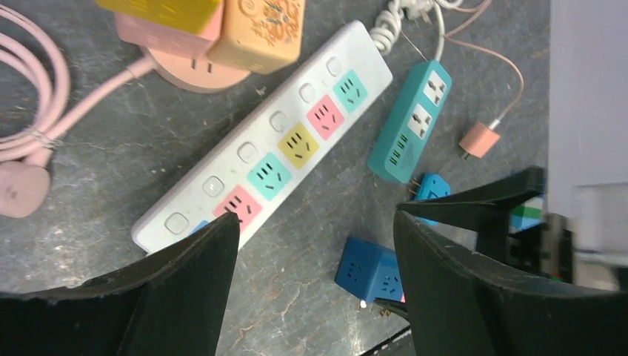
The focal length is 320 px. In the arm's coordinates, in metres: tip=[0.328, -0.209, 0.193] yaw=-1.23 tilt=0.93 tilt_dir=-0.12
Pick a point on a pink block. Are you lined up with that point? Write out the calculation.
Pink block: pixel (142, 33)
Spot straight below the gripper: (226, 189)
Gap right in the image ≈ -0.062 m
Gap up in the image ≈ 0.109 m
Image right, in the arm's axes = (cos(yaw), sin(yaw)) = (cos(-1.23), sin(-1.23)) = (0.334, -0.942)
Image up, in the arm's axes = (-sin(yaw), cos(yaw)) = (0.942, 0.334)
Move = gap right * image right + gap up * image up = -0.062 * (0.334, -0.942) + 0.109 * (0.942, 0.334) = (0.082, 0.095) m
New position = tip + move = (0.328, -0.209) + (0.082, 0.095) = (0.410, -0.114) m
Length of the move = sqrt(0.082^2 + 0.095^2) = 0.125 m
Lined up (within 0.02 m)? 0.125 >= 0.02, so no
